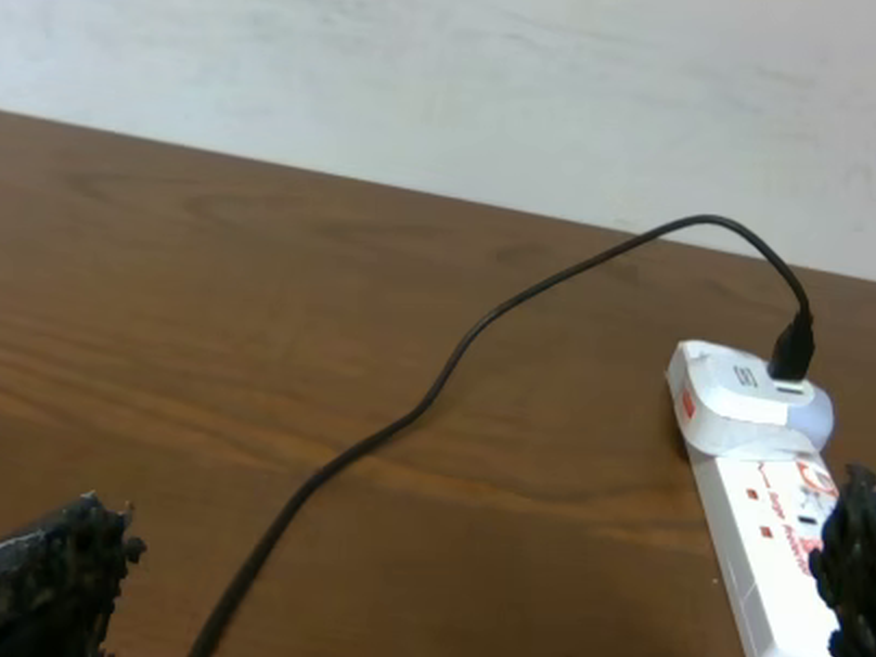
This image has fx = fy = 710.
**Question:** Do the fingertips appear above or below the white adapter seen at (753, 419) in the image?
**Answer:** Below.

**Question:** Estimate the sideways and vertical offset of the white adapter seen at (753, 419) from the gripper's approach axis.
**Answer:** Right by 5.4 inches; down by 4.5 inches.

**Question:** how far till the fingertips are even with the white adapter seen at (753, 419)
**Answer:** 8.1 inches.

